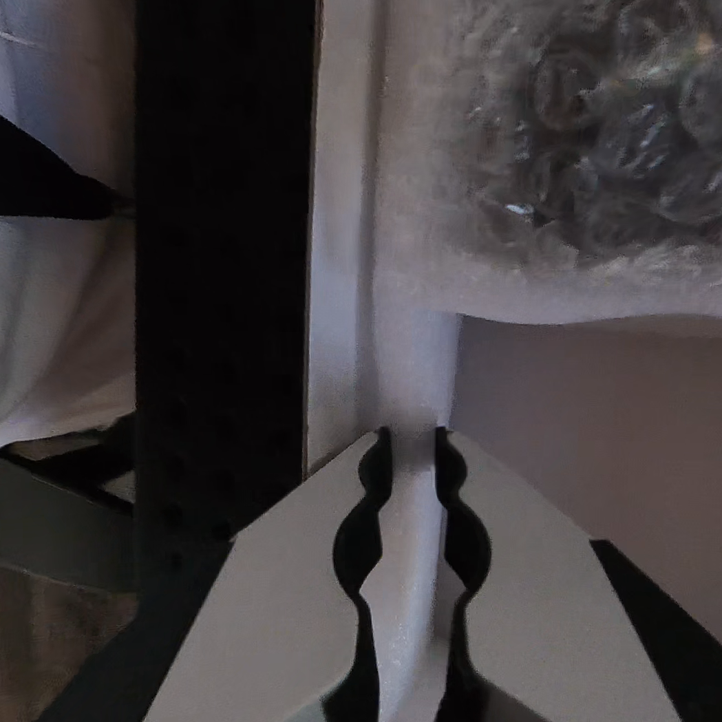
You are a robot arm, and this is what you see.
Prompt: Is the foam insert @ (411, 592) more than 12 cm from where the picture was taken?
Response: Yes

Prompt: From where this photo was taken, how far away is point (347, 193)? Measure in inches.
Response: 5.1 in

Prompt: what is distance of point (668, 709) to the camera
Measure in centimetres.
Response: 5.6 cm

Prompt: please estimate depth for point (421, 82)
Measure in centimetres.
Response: 12.7 cm

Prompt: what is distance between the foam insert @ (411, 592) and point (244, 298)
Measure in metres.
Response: 0.119 m

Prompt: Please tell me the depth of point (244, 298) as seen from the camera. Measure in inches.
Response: 8.3 in

